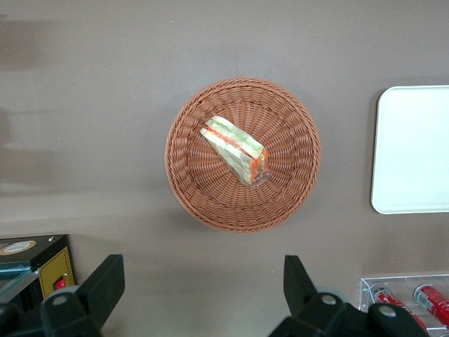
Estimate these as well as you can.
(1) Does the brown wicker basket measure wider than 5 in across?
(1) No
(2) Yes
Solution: (2) Yes
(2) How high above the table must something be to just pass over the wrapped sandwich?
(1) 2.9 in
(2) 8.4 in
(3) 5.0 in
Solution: (3) 5.0 in
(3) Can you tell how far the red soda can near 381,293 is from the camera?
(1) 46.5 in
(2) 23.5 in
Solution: (2) 23.5 in
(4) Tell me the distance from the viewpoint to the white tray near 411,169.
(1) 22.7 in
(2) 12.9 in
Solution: (1) 22.7 in
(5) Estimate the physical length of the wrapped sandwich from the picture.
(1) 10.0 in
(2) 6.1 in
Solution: (2) 6.1 in
